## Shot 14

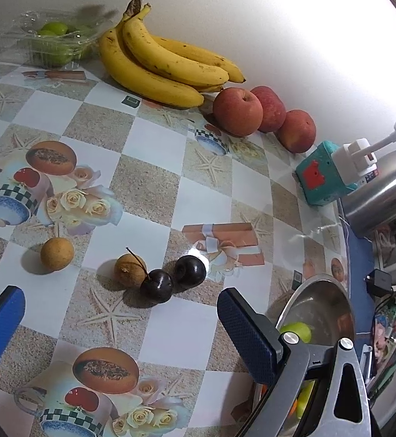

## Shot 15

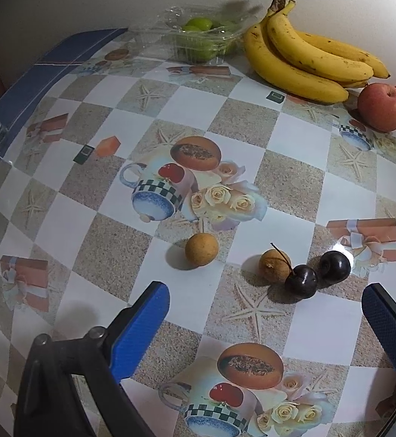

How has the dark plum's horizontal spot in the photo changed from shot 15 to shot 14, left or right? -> left
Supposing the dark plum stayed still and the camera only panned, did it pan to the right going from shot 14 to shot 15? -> no
